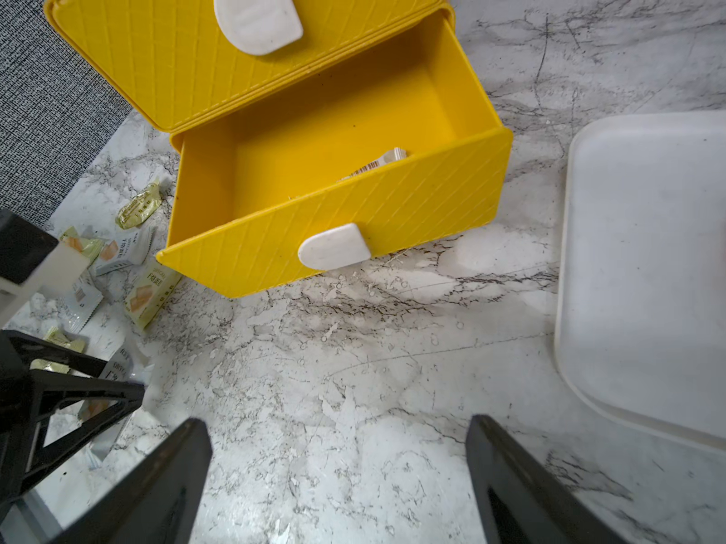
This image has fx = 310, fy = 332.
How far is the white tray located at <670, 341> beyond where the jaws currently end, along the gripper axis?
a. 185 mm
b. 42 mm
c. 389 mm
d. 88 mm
d
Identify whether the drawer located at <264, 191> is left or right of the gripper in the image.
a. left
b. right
a
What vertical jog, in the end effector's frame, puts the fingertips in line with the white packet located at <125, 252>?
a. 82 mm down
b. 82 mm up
a
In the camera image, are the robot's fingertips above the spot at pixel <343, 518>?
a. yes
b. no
a
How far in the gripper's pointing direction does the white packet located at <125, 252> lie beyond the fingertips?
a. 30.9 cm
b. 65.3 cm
a
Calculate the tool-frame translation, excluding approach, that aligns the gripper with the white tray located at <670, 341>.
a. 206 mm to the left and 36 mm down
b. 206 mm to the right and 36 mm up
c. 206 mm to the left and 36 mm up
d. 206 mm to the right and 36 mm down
d
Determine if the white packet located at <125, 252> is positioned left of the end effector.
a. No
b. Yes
b
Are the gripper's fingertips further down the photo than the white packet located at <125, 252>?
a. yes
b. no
a
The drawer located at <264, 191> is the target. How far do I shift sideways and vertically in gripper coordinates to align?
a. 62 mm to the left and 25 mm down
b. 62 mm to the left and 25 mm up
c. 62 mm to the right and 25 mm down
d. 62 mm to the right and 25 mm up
b
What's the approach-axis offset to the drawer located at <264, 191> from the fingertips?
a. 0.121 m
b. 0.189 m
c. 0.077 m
b
